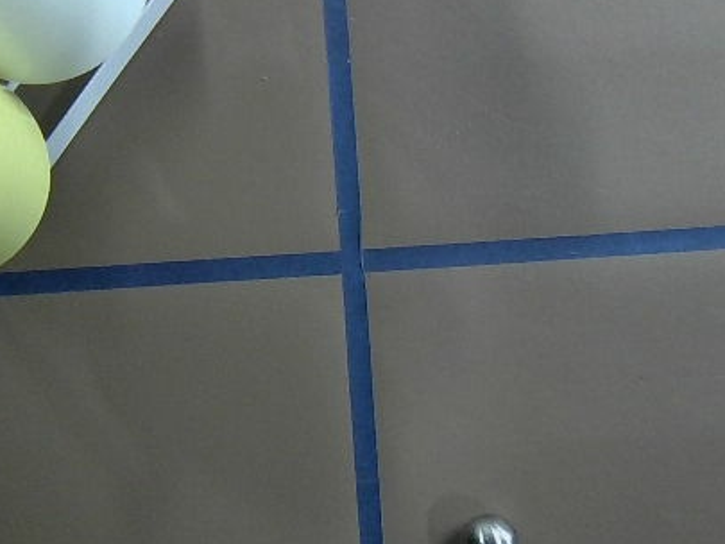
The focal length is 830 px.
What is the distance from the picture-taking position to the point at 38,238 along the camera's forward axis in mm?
362

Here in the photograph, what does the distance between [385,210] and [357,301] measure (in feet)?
0.131

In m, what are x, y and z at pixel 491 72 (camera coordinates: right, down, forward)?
(0.054, -0.083, 0.350)

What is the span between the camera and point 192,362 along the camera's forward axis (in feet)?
1.164

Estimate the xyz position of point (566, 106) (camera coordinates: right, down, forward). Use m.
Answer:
(0.085, -0.069, 0.347)

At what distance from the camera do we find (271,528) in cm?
34.9

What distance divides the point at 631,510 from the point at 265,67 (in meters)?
0.241

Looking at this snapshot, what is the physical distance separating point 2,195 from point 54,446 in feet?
0.460

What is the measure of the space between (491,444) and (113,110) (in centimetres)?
21.0

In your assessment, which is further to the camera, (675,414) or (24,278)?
(24,278)

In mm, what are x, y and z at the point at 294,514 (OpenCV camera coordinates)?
(-29, 102, 349)

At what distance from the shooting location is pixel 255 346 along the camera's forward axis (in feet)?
1.158

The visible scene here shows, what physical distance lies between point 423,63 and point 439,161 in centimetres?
4.1

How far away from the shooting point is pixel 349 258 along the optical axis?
35.2 centimetres

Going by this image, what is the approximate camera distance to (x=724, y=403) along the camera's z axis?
33.6cm

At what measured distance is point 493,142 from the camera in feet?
1.143

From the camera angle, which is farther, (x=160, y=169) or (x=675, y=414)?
(x=160, y=169)

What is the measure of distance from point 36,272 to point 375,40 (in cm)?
17.1

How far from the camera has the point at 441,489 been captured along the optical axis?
0.344 m

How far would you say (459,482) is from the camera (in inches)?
13.53
